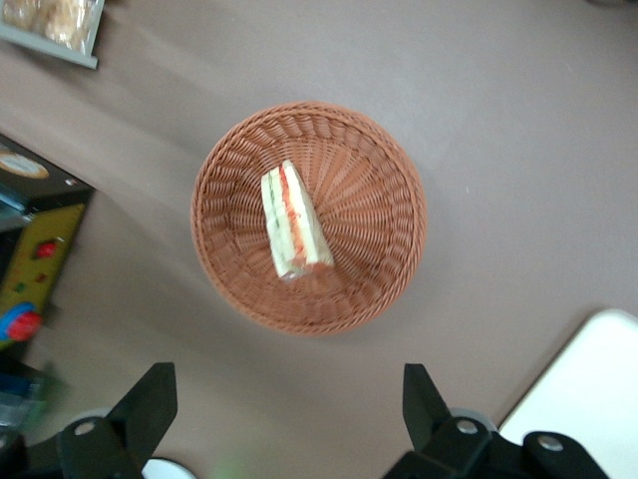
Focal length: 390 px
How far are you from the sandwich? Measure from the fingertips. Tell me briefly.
0.286 m in a straight line.
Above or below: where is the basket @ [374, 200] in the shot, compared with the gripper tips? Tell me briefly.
The basket @ [374, 200] appears above the gripper tips in the shot.
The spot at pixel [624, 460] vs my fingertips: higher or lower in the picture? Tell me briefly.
In the picture, the spot at pixel [624, 460] appears lower than the fingertips.
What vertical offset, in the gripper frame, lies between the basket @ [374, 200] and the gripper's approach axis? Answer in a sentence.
Move 0.052 m up.
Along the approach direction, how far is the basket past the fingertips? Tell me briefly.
0.354 m.
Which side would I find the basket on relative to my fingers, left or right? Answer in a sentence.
I'm going with right.
